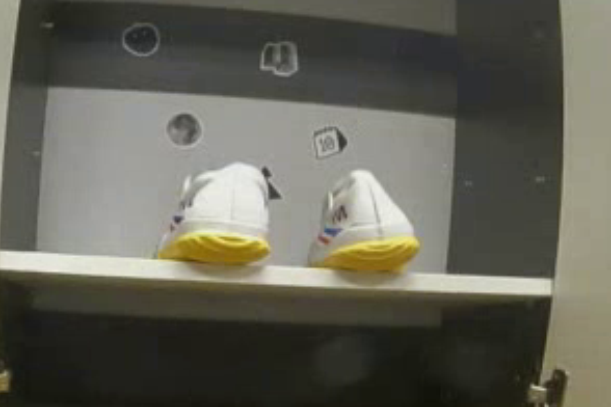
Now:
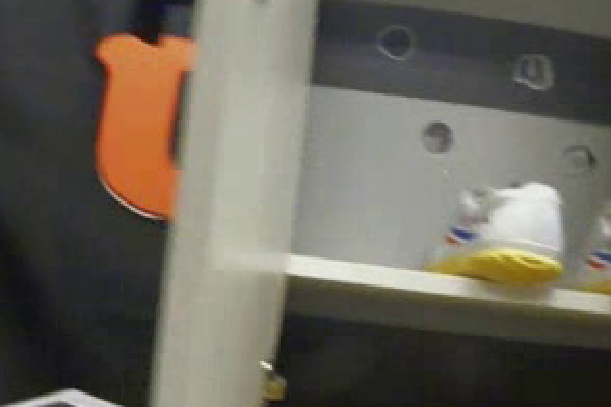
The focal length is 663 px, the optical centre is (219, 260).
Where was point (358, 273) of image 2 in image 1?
[72, 263]
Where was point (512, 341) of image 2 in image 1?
[275, 323]
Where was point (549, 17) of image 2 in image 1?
[294, 4]
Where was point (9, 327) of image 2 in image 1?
out of view
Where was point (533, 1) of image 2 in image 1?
out of view
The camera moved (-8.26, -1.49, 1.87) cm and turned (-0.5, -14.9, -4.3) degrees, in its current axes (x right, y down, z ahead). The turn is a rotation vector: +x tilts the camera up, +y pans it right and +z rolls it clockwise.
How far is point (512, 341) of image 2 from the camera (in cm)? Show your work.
Same point in image 1: (275, 323)
Lens distortion: too large to triangulate
Estimated depth ≈ 64.9 cm
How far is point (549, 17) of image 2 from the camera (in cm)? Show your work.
Same point in image 1: (294, 4)
Lens distortion: too large to triangulate
Estimated depth ≈ 63.7 cm
